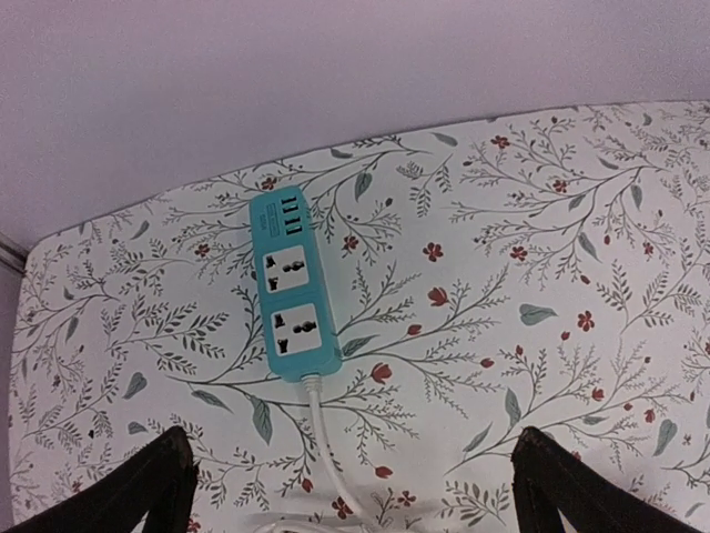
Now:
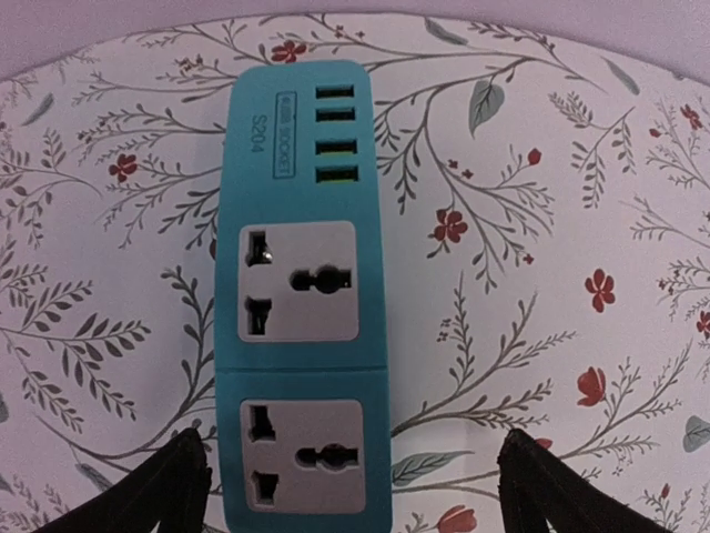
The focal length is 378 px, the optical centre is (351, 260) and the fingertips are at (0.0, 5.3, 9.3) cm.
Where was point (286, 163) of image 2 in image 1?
[275, 230]
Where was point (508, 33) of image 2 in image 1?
[374, 142]
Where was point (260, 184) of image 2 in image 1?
[267, 240]
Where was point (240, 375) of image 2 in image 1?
[270, 305]
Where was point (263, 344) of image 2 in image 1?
[276, 292]
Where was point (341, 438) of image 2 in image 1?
[308, 318]
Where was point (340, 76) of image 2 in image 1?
[289, 193]
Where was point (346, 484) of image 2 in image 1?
[313, 336]
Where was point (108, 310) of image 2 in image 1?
[206, 312]
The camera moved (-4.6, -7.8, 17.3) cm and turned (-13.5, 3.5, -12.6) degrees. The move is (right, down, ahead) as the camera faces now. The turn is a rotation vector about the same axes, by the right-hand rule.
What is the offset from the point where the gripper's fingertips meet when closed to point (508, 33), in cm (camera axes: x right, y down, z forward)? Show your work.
In image 1: (374, 142)
Lens distortion: too large to triangulate
Estimated depth ≈ 16.2 cm
Right of the camera ≈ 8.2 cm
Down from the camera ≈ -11.9 cm
Offset = (right, down, depth) - fingertips = (8.2, -11.9, 16.2) - (0.0, 5.3, 9.3) = (8.2, -17.2, 6.9) cm
Is that point where the fingertips would close? no
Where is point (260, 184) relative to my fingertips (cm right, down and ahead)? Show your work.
In image 1: (267, 240)
Lens distortion: small
Corrected for the turn = (267, 240) rotated by (13.5, -3.5, 12.6) degrees = (255, 125)
Parallax in y = 125 - 184 = -59 px
Pixels from centre = 125 - 260 = -135 px
Depth = (focal length · move down - pixels from centre · move ahead) / parallax = (378 · (-7.8) - (-135) · 17.3) / (-59) = (-2948.4 - (-2335.5)) / (-59) = -612.9 / (-59) = 10.4 cm
Right of the camera = (x - centre x) · depth / focal length = (260 - 351) · 10.4 / 378 = -2.5 cm
Down from the camera = (y - centre y) · depth / focal length = (184 - 260) · 10.4 / 378 = -2.1 cm
Offset = (right, down, depth) - fingertips = (-2.5, -2.1, 10.4) - (0.0, 5.3, 9.3) = (-2.5, -7.4, 1.1) cm
Is that point where the fingertips would close? no
